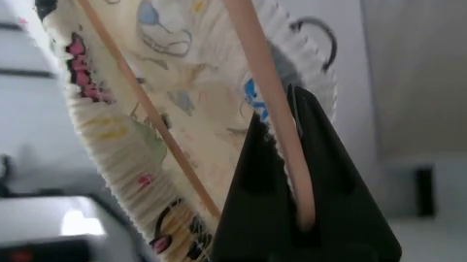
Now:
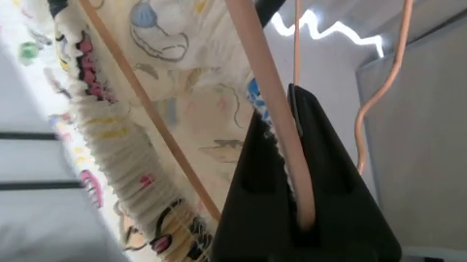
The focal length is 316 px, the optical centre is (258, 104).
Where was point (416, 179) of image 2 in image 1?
[412, 96]
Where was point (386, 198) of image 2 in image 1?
[383, 119]
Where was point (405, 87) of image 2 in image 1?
[408, 8]
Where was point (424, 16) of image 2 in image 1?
out of view
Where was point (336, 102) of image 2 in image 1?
[338, 25]
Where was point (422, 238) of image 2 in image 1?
[414, 152]
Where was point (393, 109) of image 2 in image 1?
[395, 31]
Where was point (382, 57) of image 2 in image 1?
out of view
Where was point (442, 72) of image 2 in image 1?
out of view
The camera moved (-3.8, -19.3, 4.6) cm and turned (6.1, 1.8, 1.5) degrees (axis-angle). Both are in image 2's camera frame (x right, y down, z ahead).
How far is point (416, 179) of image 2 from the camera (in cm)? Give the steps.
In image 1: (412, 96)
Lens distortion: small
Corrected for the turn = (412, 96) rotated by (-6.1, -1.8, -1.5) degrees = (400, 126)
Shift in y = 126 - 179 = -53 px
Pixels from centre = 126 - 104 = 22 px
Depth = (focal length * move down - pixels from centre * move ahead) / shift = (316 * (-19.3) - 22 * 4.6) / (-53) = (-6098.8 - 101.2) / (-53) = -6200 / (-53) = 117.0 cm
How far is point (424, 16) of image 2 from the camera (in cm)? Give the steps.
In image 1: out of view, so can't triangulate
Depth by eye: about 112.0 cm
